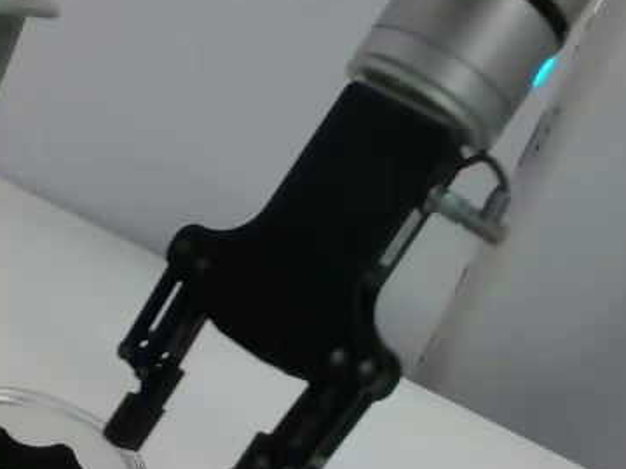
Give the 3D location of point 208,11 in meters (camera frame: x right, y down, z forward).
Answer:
(-0.079, -0.170, 0.806)

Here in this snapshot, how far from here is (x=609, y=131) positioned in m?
0.80

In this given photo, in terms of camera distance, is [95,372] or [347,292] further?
[95,372]

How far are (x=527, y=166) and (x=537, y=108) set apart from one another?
0.140ft

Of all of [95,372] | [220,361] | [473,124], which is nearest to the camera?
[473,124]

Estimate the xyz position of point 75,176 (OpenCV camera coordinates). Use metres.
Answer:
(-0.190, -0.047, 0.843)

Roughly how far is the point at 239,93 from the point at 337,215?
50.7 centimetres

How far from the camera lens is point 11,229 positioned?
73.7 cm

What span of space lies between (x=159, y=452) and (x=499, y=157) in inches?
15.77

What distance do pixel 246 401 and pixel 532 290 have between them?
0.29m

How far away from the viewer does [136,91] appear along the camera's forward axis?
0.82 m

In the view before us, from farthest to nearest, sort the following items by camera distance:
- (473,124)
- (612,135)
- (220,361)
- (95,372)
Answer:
1. (612,135)
2. (220,361)
3. (95,372)
4. (473,124)

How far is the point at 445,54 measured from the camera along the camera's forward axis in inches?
12.22

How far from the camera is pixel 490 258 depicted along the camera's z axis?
2.708 ft

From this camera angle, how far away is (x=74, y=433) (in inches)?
16.49

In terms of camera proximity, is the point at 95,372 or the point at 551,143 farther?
the point at 551,143

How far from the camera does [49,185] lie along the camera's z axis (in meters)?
0.85

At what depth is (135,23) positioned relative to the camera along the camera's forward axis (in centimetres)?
81.3

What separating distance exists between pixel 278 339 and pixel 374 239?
0.04 meters

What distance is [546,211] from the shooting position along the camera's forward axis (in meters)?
0.81

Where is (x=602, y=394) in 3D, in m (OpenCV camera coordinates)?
(0.220, 0.123, 0.840)

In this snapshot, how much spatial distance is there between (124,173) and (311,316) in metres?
0.54

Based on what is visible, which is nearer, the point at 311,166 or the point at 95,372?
the point at 311,166
